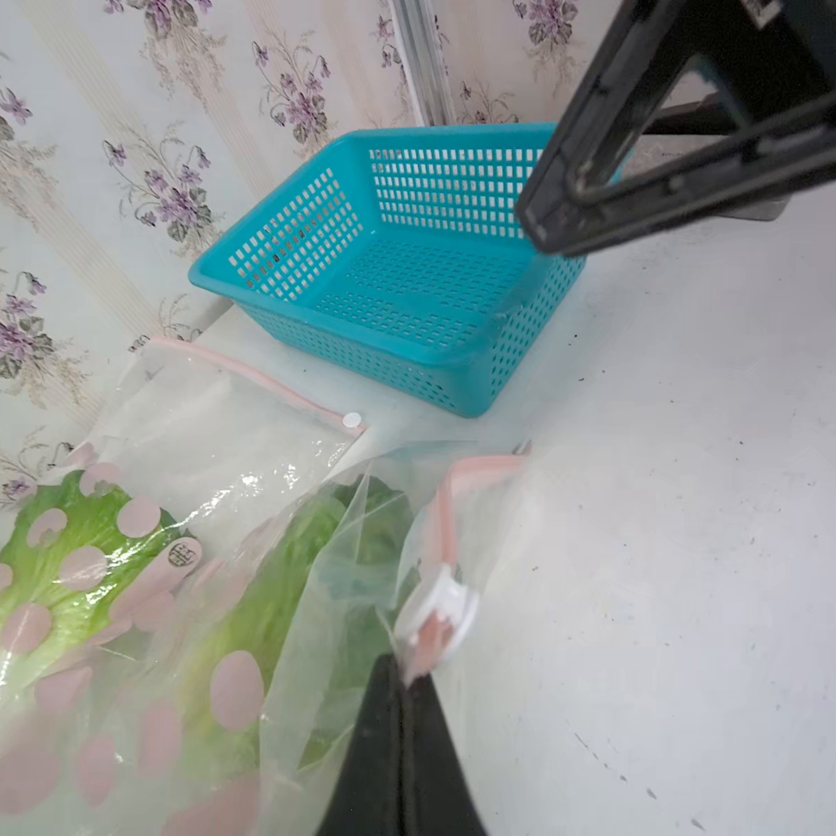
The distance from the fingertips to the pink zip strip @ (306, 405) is 13.2 inches.
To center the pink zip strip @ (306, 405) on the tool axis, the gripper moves 3.3 inches to the left and 3.7 inches down.
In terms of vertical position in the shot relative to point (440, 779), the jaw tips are further up.
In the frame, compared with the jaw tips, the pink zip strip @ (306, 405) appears higher.
